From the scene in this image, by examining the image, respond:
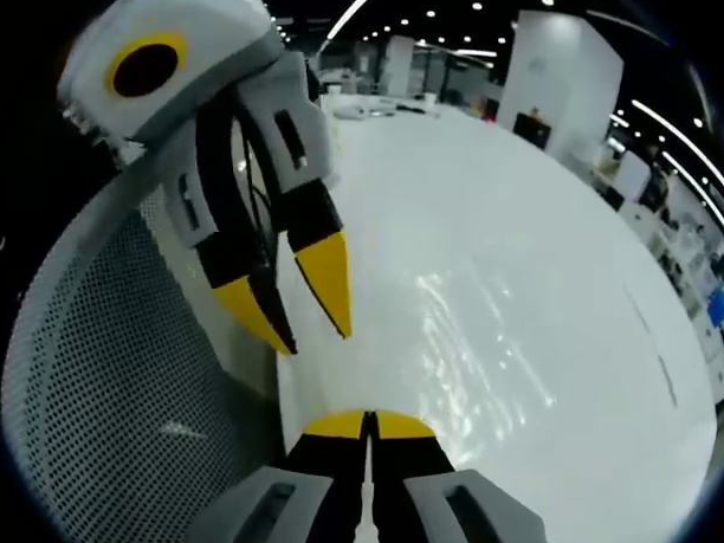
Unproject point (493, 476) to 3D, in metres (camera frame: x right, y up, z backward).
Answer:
(0.097, -0.149, -0.118)

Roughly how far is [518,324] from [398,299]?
0.129m

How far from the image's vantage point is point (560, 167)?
75.8 cm

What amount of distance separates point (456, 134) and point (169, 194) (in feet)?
2.772

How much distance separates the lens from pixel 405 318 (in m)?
0.212

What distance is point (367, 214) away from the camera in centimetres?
31.4

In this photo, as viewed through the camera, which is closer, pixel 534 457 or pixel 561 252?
pixel 534 457

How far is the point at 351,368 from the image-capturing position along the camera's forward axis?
17.8 cm

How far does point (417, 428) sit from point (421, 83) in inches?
221.02

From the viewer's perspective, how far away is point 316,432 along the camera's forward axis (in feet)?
0.243

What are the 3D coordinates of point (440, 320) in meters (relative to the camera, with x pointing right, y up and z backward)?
(0.070, -0.043, -0.213)

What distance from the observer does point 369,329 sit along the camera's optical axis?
20.3 cm

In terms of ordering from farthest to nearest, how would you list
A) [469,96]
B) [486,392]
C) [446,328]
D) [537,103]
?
1. [469,96]
2. [537,103]
3. [446,328]
4. [486,392]

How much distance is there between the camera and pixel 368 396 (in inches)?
6.46

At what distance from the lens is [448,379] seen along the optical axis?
175 millimetres

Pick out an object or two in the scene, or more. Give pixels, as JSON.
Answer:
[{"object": "pillar", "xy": [555, 69]}]

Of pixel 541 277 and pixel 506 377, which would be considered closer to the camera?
pixel 506 377

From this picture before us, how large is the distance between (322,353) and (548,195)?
0.614m
